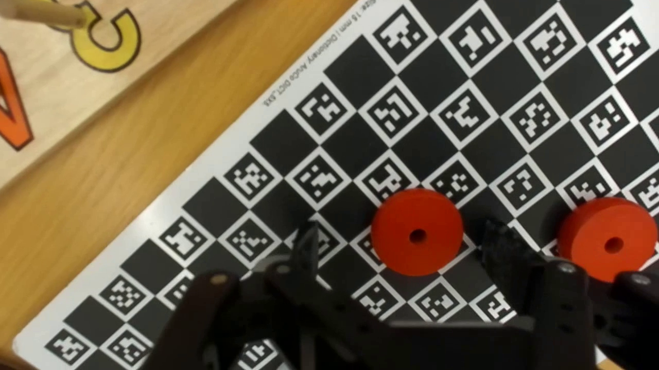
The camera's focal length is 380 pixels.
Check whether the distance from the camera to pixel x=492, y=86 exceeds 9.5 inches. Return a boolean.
false
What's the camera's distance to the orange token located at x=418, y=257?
around 6.1 inches
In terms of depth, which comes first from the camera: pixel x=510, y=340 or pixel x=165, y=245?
pixel x=510, y=340
